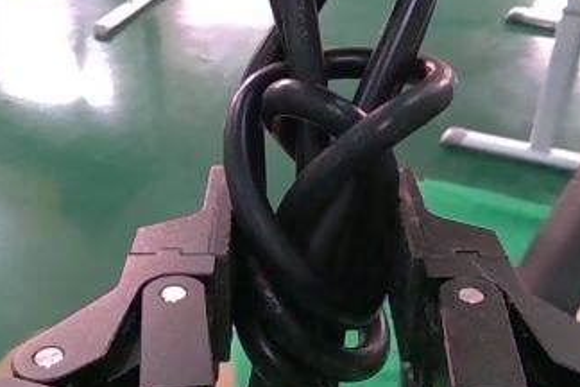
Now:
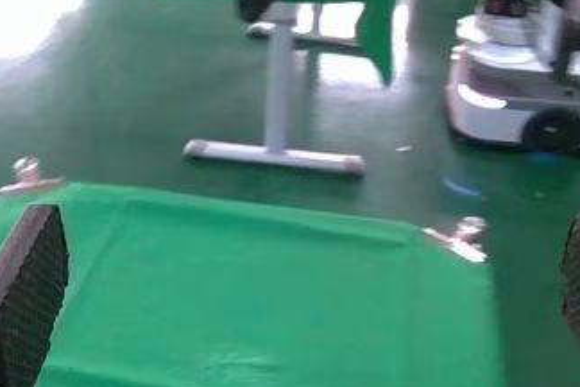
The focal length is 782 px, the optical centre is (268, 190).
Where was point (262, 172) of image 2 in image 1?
[520, 169]
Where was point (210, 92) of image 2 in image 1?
[465, 78]
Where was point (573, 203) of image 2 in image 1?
out of view
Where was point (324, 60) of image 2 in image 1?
out of view
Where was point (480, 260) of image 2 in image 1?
out of view
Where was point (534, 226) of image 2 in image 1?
out of view
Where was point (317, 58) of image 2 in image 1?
out of view
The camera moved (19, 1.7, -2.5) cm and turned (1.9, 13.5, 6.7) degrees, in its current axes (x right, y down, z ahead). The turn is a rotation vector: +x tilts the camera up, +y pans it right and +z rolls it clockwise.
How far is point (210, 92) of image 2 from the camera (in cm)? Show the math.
Same point in image 1: (465, 78)
Lens distortion: small
With the camera's turn undone = (465, 78) rotated by (-1.9, -13.5, -6.7) degrees = (264, 96)
Disparity in x = 264 − 210 = 54 px
Pixels from centre = 264 − 268 = -4 px
Depth = (focal length × move right − pixels from centre × move ahead) ÷ disparity = (782 × 19 − (-4) × (-2.5)) ÷ 54 = (14858 − 10) ÷ 54 = 14848 ÷ 54 = 275.0 cm
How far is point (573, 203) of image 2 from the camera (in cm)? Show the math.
Same point in image 1: out of view, so can't triangulate
Estimated depth ≈ 225.0 cm
